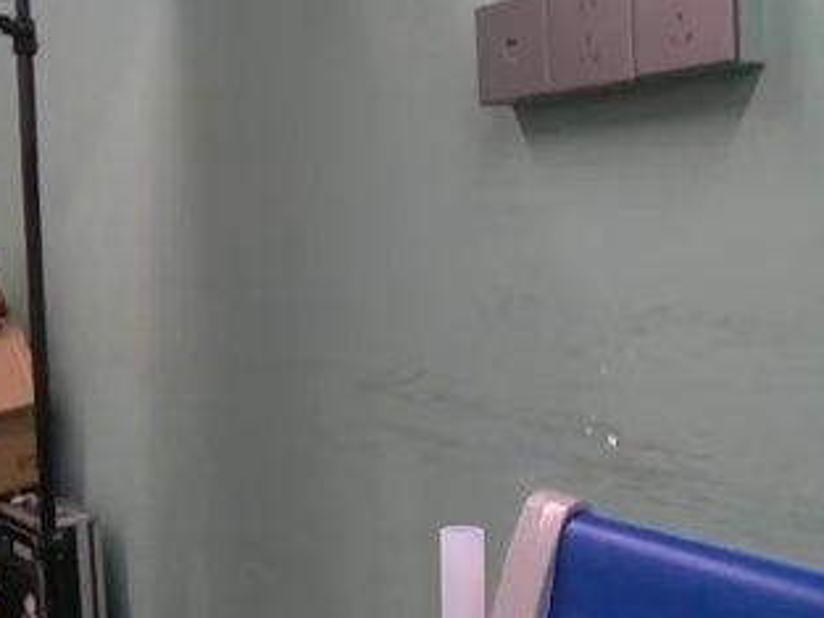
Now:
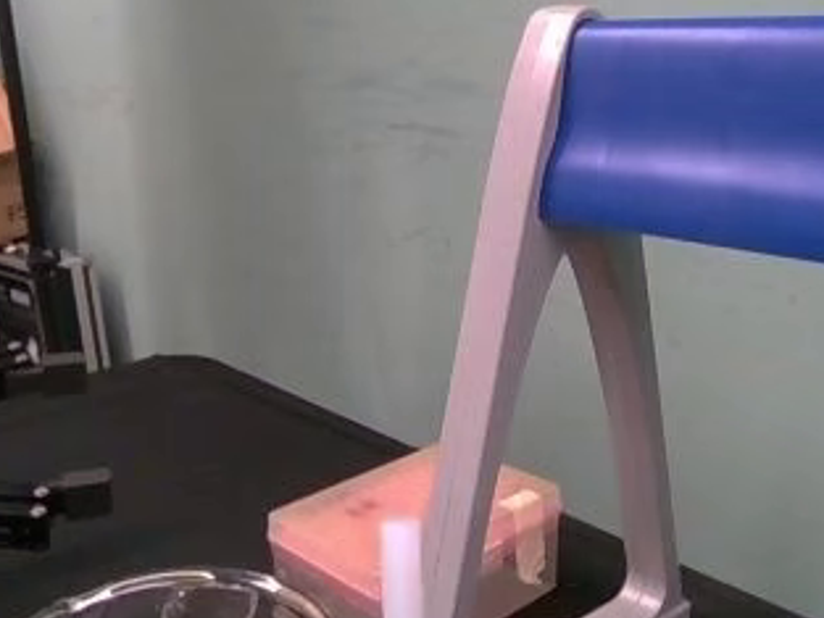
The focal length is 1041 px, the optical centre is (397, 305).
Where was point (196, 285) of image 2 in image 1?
[199, 554]
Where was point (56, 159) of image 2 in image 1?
[71, 412]
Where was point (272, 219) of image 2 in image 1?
[279, 501]
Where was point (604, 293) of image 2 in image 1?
out of view
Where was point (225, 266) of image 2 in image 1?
[229, 540]
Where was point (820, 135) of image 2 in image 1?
out of view
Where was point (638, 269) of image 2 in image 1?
out of view
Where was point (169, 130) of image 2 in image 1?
[184, 401]
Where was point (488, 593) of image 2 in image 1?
out of view
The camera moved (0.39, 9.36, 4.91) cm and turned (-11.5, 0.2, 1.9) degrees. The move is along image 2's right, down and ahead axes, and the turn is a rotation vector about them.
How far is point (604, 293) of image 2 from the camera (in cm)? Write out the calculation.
In image 1: out of view, so can't triangulate
Depth by eye ≈ 39.8 cm
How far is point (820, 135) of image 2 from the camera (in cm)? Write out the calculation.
In image 1: out of view, so can't triangulate
Depth by eye ≈ 28.3 cm
